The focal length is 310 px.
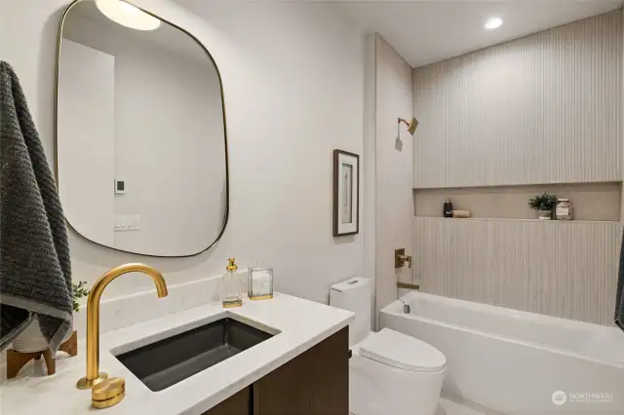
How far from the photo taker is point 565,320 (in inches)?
91.2

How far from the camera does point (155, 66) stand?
3.95ft

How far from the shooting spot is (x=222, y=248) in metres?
1.39

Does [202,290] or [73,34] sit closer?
[73,34]

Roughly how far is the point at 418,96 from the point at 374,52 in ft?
2.89

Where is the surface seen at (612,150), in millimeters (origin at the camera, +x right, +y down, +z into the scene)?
(2177, -413, 2213)

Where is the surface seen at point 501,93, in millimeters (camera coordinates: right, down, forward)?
(1639, -990, 2643)

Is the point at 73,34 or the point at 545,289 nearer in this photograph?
the point at 73,34

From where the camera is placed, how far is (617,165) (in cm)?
220

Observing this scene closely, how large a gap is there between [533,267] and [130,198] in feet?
9.42

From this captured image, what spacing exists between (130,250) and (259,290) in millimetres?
558

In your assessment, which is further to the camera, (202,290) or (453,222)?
(453,222)

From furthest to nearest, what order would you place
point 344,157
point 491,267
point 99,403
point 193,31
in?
point 491,267, point 344,157, point 193,31, point 99,403

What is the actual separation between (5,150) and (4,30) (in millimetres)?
441

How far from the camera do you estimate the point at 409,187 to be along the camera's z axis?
3.08m

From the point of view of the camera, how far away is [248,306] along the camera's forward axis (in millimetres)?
1280

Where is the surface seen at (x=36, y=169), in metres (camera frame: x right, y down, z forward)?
(-0.64, -0.09, 0.71)

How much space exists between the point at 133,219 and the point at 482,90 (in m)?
2.93

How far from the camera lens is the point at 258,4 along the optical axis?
61.9 inches

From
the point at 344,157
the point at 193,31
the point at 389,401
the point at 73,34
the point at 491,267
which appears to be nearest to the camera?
the point at 73,34

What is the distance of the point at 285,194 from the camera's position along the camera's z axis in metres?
1.71

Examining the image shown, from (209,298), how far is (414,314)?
6.89 feet

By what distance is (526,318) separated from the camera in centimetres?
238
